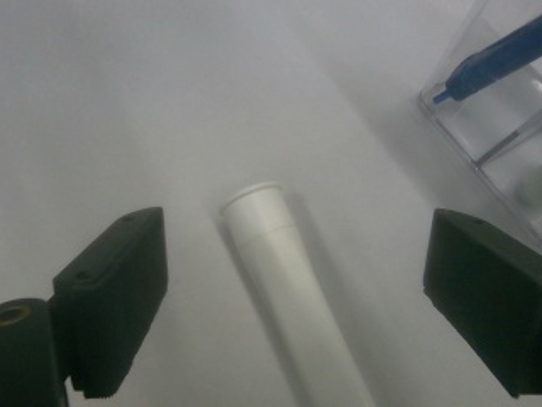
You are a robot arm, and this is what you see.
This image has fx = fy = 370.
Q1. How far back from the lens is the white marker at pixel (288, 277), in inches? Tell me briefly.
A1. Around 5.0 in.

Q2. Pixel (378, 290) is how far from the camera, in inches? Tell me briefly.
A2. It's about 5.8 in away.

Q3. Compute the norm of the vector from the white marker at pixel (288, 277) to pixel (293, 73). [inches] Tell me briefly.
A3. About 4.0 in.

